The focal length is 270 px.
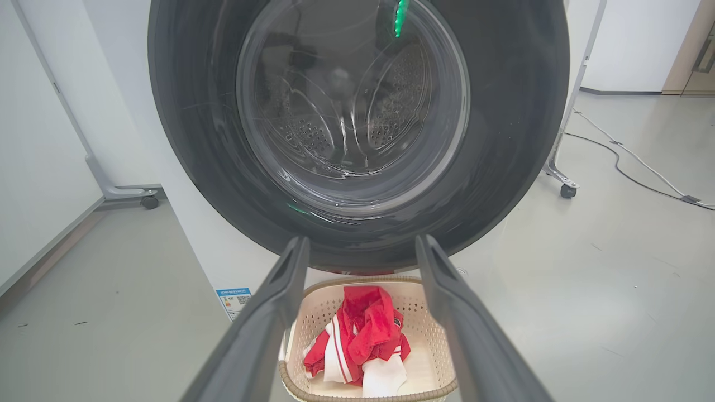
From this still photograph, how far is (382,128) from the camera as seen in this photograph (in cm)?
40.2

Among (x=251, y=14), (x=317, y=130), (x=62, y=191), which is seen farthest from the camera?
(x=62, y=191)

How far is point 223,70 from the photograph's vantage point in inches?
11.95

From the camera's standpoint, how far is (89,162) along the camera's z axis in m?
0.836

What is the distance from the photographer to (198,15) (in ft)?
0.832

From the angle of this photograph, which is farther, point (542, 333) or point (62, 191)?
point (62, 191)

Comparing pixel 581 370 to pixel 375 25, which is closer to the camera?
pixel 375 25

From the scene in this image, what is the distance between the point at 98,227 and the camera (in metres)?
0.862

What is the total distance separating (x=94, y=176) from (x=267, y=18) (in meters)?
0.980

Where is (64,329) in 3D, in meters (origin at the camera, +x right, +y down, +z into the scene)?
(-0.659, 0.296, 0.560)

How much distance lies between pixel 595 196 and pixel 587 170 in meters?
0.220

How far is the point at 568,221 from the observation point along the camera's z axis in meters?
0.839

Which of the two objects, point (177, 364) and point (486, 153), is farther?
point (177, 364)

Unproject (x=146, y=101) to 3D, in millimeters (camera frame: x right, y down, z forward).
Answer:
(-258, -115, 317)

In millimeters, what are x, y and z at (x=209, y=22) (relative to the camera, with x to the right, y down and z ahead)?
(-151, -176, 263)

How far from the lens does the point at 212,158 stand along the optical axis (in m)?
0.331

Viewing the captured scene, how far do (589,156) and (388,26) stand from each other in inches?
54.06

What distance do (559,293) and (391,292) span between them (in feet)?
1.380

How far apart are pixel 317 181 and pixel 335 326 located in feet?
0.806

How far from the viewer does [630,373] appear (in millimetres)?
457

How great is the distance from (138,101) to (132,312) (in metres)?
0.539

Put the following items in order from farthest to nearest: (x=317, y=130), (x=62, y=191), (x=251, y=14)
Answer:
(x=62, y=191)
(x=317, y=130)
(x=251, y=14)

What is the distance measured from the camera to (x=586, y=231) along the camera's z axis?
79.7 cm
